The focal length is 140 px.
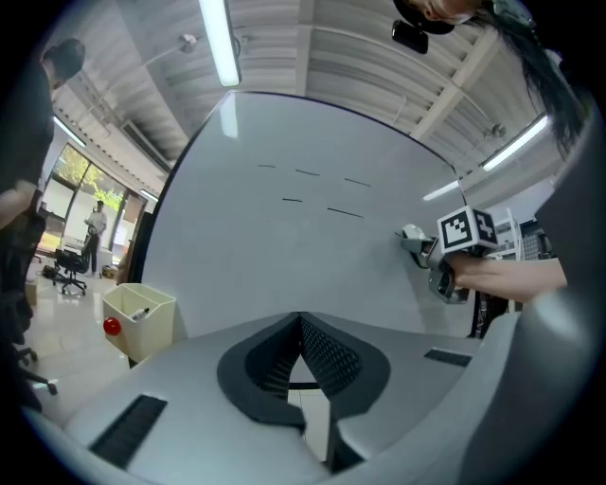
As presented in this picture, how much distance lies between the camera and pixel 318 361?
76mm

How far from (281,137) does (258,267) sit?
0.360 metres

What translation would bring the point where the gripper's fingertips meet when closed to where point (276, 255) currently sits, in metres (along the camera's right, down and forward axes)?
(-0.064, -0.025, 0.176)

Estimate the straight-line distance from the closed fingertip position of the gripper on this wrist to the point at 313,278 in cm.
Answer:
18.0

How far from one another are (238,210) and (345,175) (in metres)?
0.282

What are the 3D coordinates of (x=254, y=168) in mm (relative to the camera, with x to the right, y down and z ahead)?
(-122, -182, 321)

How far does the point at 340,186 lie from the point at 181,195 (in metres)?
0.401

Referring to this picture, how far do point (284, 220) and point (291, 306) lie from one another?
180 millimetres

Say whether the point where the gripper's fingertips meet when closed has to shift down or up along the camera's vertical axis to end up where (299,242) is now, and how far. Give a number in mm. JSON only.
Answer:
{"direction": "up", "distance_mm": 52}

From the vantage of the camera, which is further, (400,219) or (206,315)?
(400,219)

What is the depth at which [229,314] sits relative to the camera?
0.820 ft

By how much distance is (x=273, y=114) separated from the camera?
37.6cm

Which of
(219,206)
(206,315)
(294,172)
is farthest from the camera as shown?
(294,172)

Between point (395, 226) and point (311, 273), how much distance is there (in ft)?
0.845

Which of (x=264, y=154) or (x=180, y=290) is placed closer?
(x=180, y=290)

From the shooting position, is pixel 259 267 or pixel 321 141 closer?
pixel 259 267

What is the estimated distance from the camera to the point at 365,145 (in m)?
0.398

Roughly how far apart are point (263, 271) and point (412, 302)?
1.272 feet

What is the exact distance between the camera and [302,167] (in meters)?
0.340

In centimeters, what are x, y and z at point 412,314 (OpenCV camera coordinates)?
(29.3, 19.6, 30.6)

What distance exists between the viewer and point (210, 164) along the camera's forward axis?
1.008 feet

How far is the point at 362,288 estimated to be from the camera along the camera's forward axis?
0.299 meters

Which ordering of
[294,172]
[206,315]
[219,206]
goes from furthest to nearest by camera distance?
[294,172] → [219,206] → [206,315]

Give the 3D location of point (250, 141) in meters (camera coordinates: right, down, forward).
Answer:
(-0.148, -0.279, 0.338)

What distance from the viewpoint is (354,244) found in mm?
316

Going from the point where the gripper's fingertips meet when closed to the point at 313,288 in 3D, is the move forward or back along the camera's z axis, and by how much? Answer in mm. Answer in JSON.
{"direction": "forward", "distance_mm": 174}

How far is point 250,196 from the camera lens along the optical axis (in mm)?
304
